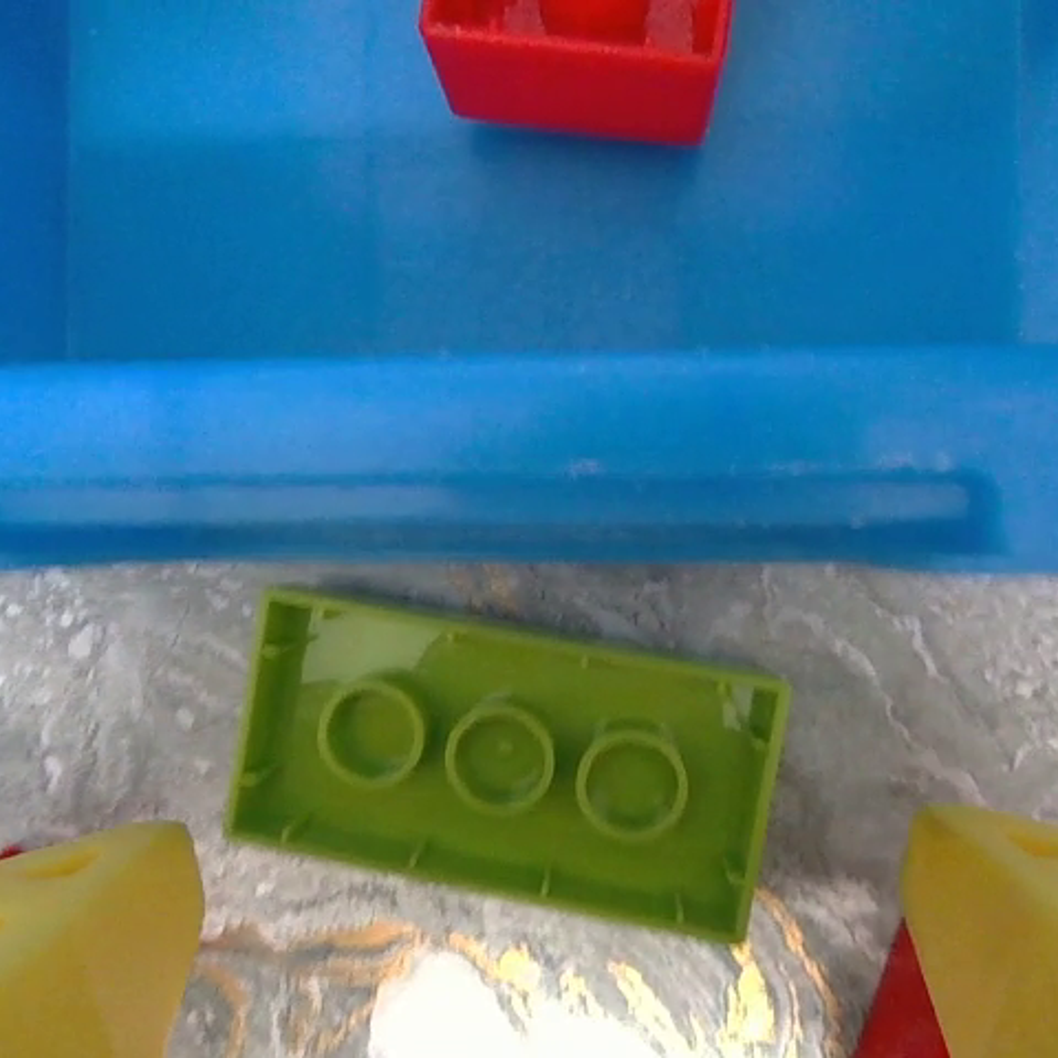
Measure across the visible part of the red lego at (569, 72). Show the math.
Physical size ≈ 3.2 cm
Opposite edges: (435, 72), (721, 72)
Apparent size = 721 − 435 = 286 px
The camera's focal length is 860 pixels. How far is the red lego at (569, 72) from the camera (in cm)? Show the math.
Depth = focal length × physical size / apparent size = 860 × 3.2 / 286 = 9.6 cm
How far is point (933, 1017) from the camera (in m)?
0.10
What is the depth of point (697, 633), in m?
0.11
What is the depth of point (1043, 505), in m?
0.06
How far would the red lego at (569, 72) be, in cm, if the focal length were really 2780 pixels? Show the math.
Depth = focal length × physical size / apparent size = 2780 × 3.2 / 286 = 31.1 cm
